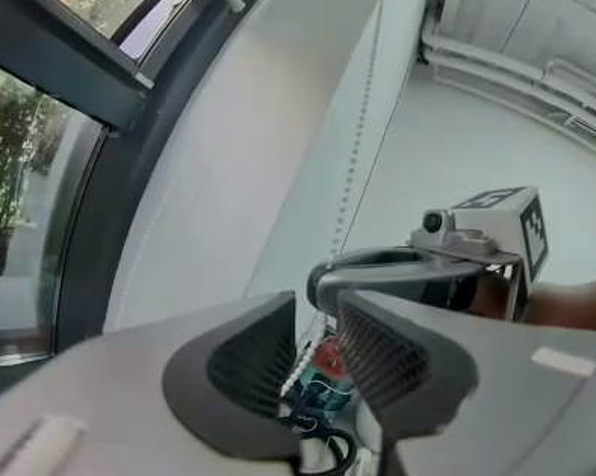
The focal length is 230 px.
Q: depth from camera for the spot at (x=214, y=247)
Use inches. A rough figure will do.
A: 11 inches
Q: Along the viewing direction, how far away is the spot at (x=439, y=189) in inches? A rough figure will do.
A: 61 inches
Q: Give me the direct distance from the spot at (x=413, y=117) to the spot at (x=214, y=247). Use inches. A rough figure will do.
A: 77 inches
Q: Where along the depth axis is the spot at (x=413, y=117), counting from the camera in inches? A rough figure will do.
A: 62 inches
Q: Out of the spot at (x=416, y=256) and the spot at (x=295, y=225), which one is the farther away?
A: The spot at (x=295, y=225)
